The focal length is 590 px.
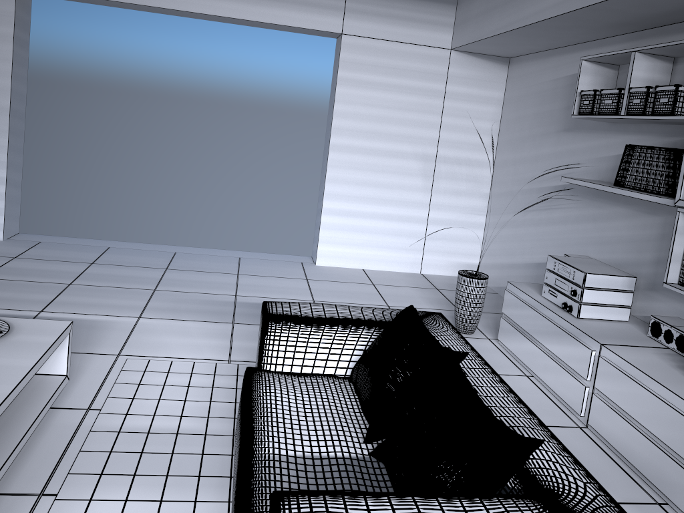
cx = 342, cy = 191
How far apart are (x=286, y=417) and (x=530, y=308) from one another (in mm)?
2069

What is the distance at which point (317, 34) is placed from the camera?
18.7 feet

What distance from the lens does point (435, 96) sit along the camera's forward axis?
5.70m

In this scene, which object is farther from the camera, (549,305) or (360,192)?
(360,192)

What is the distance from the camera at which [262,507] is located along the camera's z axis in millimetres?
1660

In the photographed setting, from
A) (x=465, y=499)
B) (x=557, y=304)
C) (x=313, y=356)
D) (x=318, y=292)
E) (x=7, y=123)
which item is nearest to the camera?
(x=465, y=499)

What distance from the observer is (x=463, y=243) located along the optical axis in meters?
5.94

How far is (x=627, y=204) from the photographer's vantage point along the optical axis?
3767mm

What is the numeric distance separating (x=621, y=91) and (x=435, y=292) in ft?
8.15

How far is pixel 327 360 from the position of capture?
2.61 m

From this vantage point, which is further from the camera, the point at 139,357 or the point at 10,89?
the point at 10,89

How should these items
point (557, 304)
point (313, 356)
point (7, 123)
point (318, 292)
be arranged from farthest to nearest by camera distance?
1. point (7, 123)
2. point (318, 292)
3. point (557, 304)
4. point (313, 356)

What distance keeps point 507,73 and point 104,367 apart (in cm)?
445

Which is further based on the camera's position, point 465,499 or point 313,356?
point 313,356

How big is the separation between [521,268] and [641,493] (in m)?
2.68

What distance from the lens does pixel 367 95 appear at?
560 centimetres

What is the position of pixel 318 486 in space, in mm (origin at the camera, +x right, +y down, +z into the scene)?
(-71, 908, 1809)

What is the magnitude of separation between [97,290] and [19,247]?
138cm

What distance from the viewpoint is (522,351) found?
3760 millimetres

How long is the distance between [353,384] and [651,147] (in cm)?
212

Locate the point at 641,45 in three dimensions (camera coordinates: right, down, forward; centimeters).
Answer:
(193, -93, 378)

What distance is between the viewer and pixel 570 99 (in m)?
4.58

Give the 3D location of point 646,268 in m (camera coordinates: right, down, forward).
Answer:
(1.83, 0.46, 3.53)
